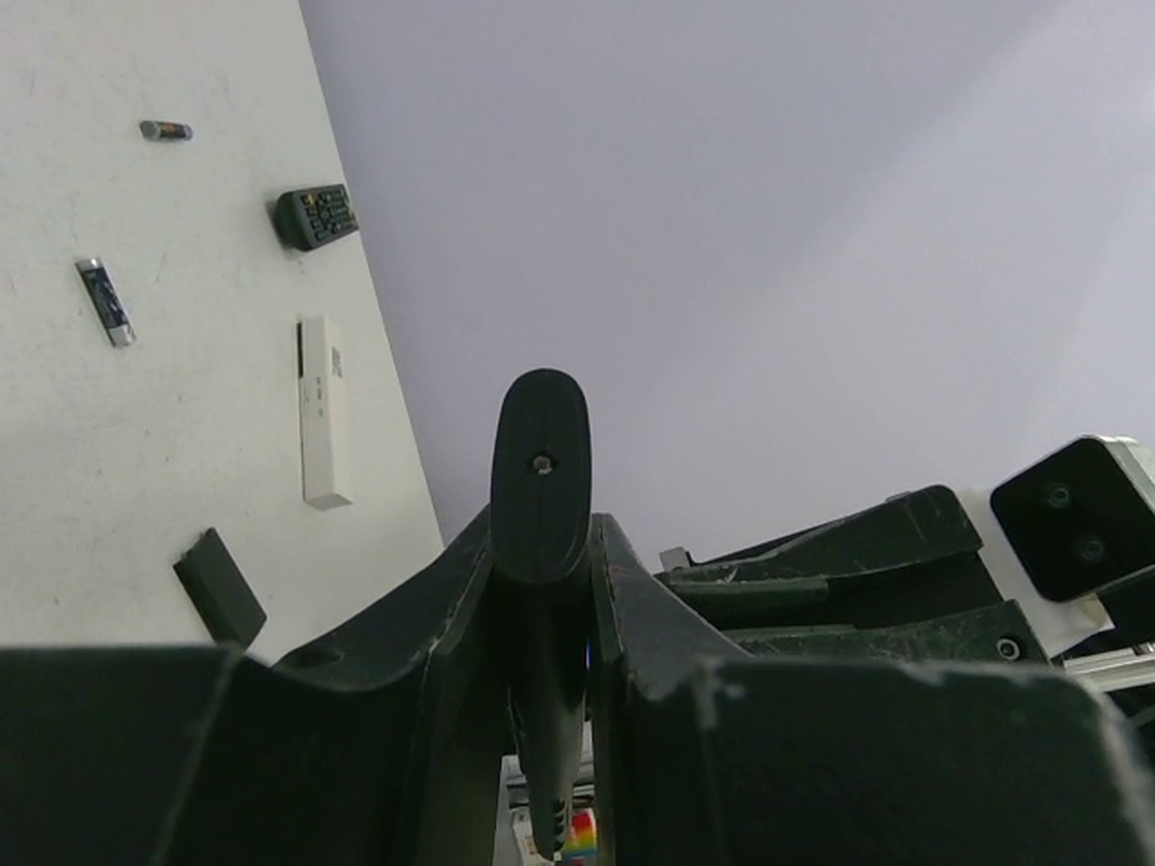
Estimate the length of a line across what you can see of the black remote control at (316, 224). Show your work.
True size ~ 4.4 cm
Edge pixels: (304, 190), (323, 244)
Apparent size = sqrt((323 - 304)**2 + (244 - 190)**2) = 57 px
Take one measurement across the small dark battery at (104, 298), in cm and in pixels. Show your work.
True size ~ 4.2 cm
Edge pixels: (87, 261), (126, 344)
Apparent size = sqrt((126 - 87)**2 + (344 - 261)**2) = 92 px
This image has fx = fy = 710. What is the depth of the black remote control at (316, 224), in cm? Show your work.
Distance = focal length * true size / apparent size = 710 * 4.4 / 57 = 54.8 cm
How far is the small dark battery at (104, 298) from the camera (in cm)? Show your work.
Distance = focal length * true size / apparent size = 710 * 4.2 / 92 = 32.4 cm
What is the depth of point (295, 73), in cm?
67.5
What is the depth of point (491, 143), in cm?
78.1
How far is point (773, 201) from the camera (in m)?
0.781
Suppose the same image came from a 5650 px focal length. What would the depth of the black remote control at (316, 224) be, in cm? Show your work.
Distance = focal length * true size / apparent size = 5650 * 4.4 / 57 = 436.1 cm
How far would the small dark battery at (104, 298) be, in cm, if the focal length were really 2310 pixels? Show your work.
Distance = focal length * true size / apparent size = 2310 * 4.2 / 92 = 105.5 cm
